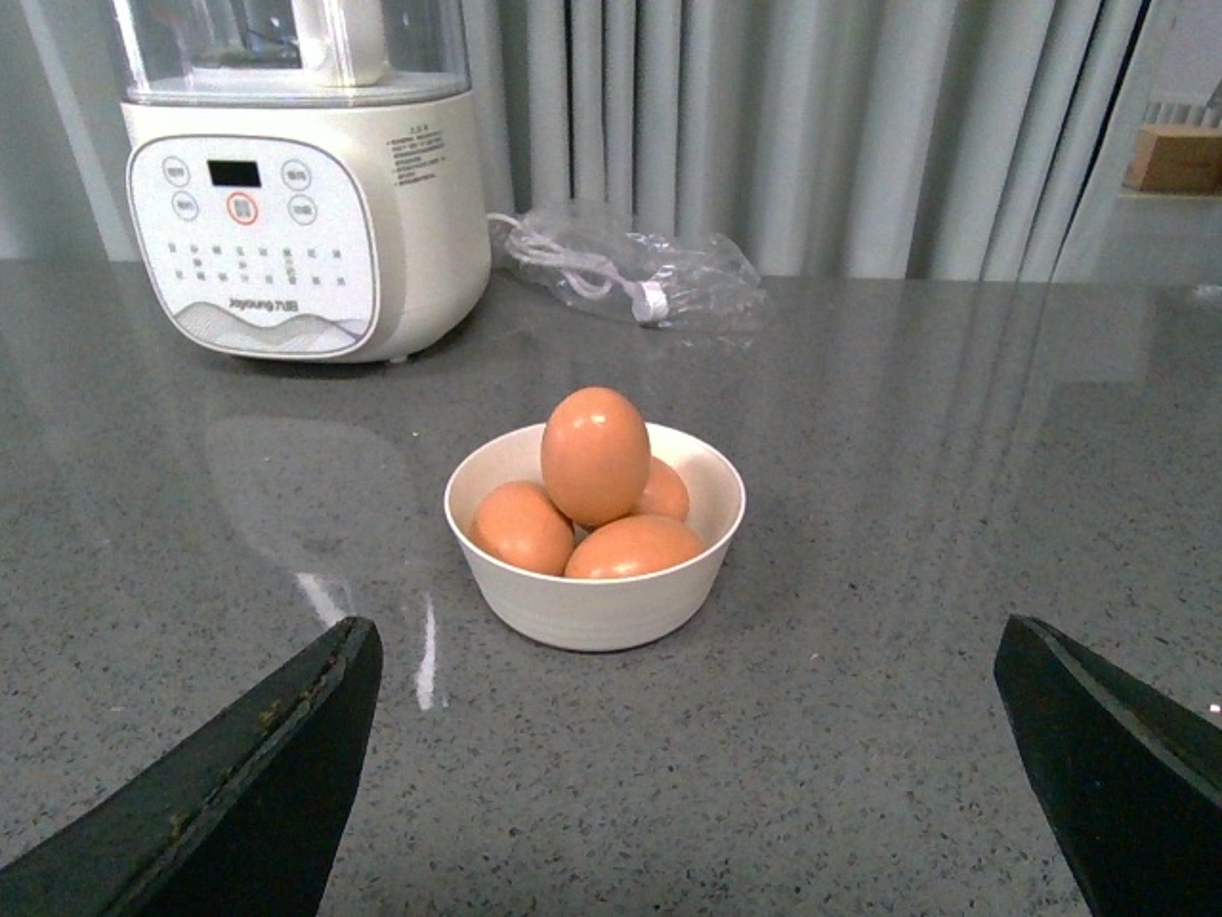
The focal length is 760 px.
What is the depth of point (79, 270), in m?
0.708
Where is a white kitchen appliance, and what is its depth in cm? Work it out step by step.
Pixel: (308, 191)
Edge pixels: (129, 189), (477, 162)
Size in the image = sqrt((477 - 129)^2 + (189 - 162)^2) = 349 px
True size: about 21.0 cm
Depth = focal length * true size / size in the image = 760 * 21.0 / 349 = 45.7 cm
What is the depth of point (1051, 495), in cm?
38.5
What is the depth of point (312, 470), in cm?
40.0
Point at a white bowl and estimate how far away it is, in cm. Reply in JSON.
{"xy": [596, 616], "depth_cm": 26.7}
